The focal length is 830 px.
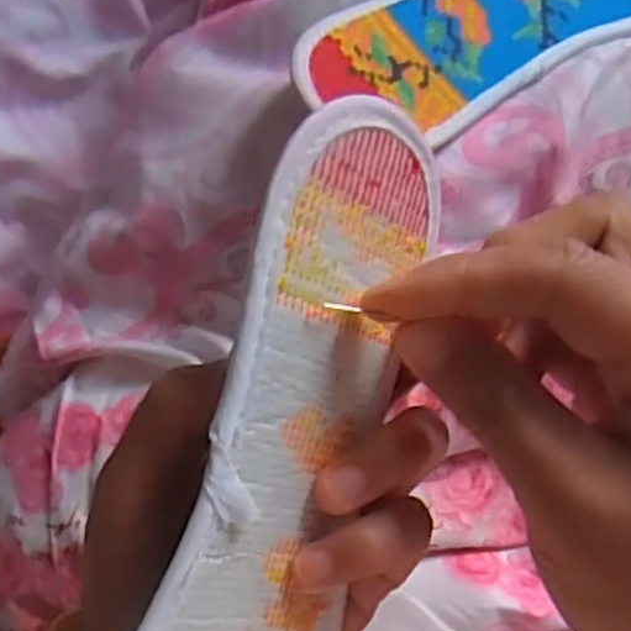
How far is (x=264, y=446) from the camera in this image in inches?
7.71

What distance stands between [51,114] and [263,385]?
39.4 centimetres

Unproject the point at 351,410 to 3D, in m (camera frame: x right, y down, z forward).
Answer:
(0.009, 0.025, 0.217)

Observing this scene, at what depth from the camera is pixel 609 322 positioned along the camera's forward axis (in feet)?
0.616

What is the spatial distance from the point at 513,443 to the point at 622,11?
242 mm

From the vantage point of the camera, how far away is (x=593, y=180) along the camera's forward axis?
1.110ft

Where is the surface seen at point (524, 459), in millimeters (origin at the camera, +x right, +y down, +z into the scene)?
(48, 34, 193)

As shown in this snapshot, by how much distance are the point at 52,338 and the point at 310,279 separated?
179mm

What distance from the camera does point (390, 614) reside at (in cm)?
32.4

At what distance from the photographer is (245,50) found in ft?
1.185

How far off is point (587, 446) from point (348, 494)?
58 mm

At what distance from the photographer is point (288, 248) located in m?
0.192

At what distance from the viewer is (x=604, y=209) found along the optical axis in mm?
218

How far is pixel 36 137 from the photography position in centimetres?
51.8

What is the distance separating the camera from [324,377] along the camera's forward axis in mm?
207

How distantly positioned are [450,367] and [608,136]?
17.7cm

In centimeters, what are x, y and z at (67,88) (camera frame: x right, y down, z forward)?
(-15.0, -13.2, 52.5)
